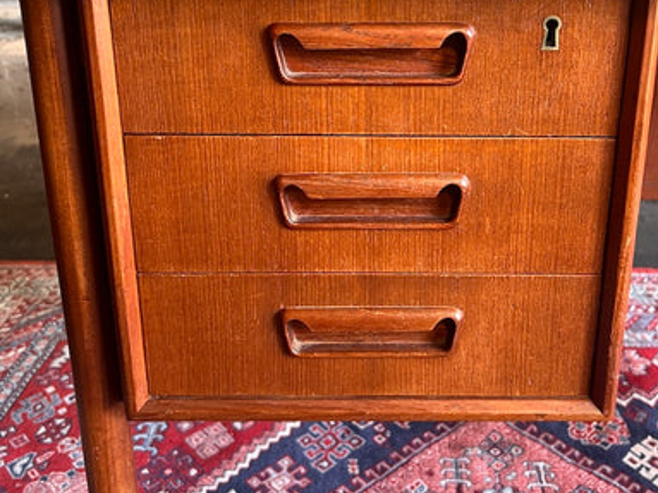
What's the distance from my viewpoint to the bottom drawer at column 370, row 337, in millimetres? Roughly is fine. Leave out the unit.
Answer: 968
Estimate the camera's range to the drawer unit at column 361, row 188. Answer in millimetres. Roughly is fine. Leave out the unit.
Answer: 912
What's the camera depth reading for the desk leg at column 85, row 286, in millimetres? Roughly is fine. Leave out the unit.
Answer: 932
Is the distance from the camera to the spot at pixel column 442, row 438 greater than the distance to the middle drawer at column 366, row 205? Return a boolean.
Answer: True
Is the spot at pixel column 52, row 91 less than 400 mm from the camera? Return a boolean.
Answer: False
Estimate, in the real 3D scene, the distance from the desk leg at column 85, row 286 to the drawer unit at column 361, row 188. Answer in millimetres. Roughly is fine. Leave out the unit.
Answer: 254
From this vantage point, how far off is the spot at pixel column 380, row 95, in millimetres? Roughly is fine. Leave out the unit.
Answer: 892
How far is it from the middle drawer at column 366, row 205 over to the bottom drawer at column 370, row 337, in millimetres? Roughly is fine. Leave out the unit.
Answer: 126
